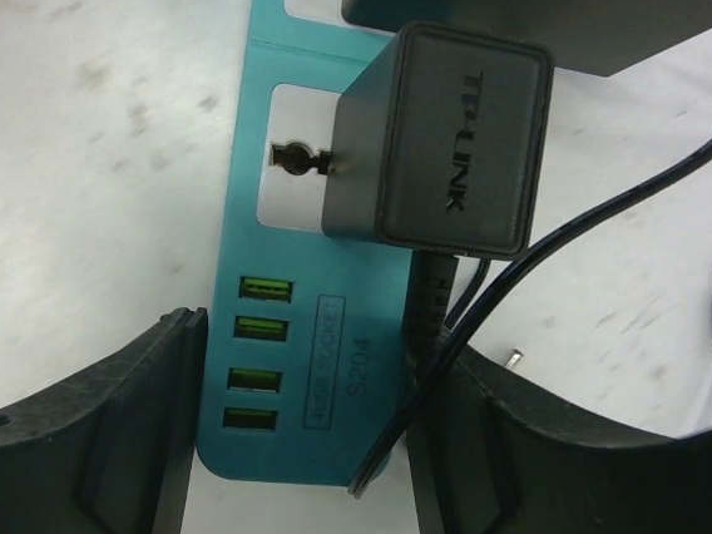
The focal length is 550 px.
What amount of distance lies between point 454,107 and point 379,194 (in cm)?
1.8

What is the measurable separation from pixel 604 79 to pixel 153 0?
146 mm

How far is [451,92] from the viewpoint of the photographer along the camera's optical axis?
8.4 cm

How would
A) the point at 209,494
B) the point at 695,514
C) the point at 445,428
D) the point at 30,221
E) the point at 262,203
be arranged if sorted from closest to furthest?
the point at 695,514 < the point at 445,428 < the point at 262,203 < the point at 30,221 < the point at 209,494

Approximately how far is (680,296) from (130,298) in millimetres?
187

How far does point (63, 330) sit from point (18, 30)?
0.284 feet

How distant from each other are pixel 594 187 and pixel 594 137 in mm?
17

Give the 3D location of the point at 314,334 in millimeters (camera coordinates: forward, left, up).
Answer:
(130, 10, -16)

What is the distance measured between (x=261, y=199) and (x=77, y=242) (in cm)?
6.7

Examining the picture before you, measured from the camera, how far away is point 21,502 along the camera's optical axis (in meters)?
0.052

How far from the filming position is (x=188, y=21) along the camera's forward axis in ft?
0.503

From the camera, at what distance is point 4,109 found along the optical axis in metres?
0.145

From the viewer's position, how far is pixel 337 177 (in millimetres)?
115

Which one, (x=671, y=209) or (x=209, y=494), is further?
(x=671, y=209)

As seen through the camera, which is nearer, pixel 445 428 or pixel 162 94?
pixel 445 428

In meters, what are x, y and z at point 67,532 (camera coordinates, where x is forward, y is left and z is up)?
(0.062, 0.034, -0.032)

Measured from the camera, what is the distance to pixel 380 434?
0.440ft

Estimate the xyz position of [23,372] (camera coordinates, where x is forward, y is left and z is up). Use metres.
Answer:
(0.154, 0.099, -0.032)

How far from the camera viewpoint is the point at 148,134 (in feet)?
0.507

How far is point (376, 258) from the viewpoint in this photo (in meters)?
0.131

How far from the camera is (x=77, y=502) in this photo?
2.52 inches

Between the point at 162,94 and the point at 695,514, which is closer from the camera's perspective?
the point at 695,514

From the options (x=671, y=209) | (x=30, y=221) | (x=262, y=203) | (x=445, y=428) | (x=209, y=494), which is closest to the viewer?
(x=445, y=428)
